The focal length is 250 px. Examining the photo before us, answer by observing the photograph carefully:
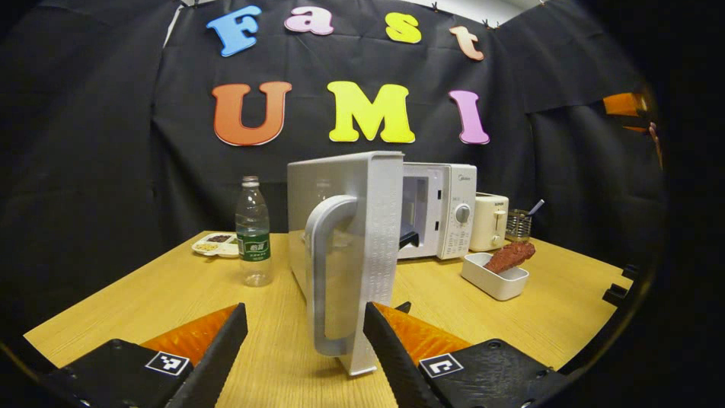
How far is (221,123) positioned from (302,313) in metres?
0.75

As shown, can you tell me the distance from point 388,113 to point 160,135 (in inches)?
33.99

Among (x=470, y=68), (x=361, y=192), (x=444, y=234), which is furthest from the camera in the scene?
(x=470, y=68)

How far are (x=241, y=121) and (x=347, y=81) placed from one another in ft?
1.41

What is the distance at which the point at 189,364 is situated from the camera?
0.06 metres

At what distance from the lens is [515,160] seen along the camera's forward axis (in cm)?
97.2

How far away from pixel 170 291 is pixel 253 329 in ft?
0.62

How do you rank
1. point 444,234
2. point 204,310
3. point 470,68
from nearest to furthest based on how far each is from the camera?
point 204,310 < point 444,234 < point 470,68

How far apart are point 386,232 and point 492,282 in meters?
0.31

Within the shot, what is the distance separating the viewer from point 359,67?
32.69 inches

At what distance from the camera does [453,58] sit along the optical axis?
903 millimetres

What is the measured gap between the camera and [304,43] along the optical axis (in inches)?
29.90

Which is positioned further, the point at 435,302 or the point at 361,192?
the point at 435,302

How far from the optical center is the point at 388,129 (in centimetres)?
88.1

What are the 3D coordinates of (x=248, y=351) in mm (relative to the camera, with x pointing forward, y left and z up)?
(211, 120, -198)

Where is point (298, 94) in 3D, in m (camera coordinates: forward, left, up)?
(0.778, 0.213, 0.455)

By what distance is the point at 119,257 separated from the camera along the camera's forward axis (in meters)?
0.46

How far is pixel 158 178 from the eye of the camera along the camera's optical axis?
0.63 meters

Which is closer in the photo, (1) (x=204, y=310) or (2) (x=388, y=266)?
(2) (x=388, y=266)

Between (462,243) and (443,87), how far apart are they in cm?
78.3

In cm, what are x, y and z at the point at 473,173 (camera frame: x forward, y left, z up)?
(48.7, -24.3, 7.3)

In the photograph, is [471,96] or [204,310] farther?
[471,96]

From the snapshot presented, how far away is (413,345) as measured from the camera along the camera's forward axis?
0.10 m
